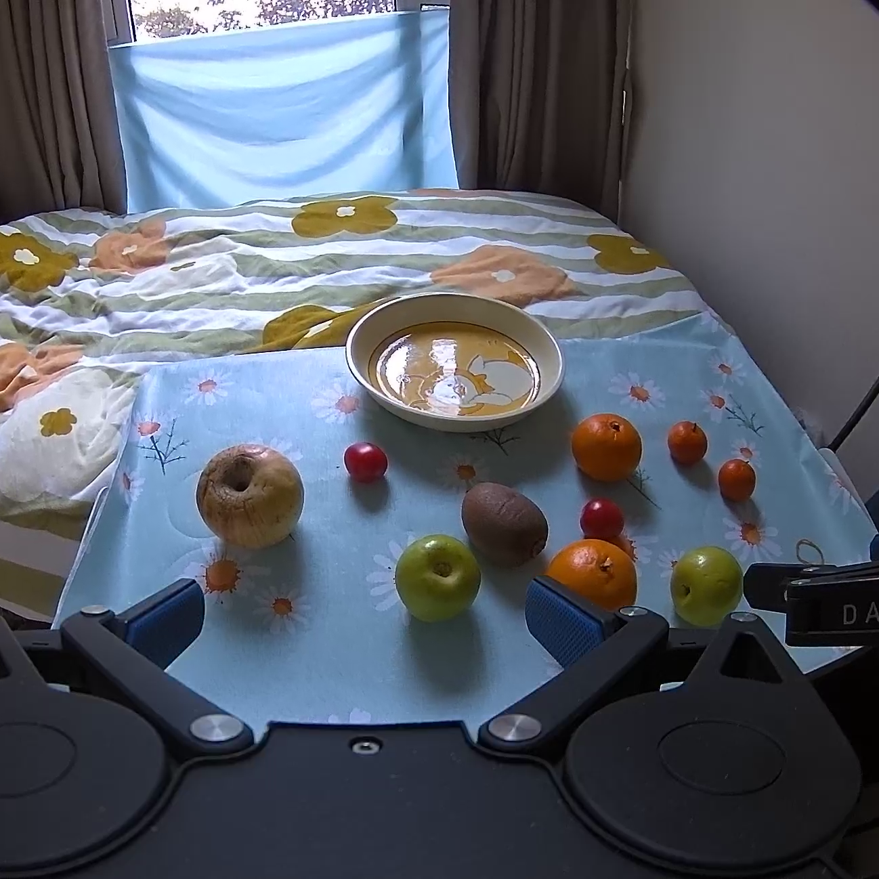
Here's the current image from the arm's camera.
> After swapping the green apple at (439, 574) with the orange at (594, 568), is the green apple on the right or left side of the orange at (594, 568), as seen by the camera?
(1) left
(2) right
2
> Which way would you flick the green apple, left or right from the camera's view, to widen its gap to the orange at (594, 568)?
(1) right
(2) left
2
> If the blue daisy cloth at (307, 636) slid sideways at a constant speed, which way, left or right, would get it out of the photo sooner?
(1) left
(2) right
1
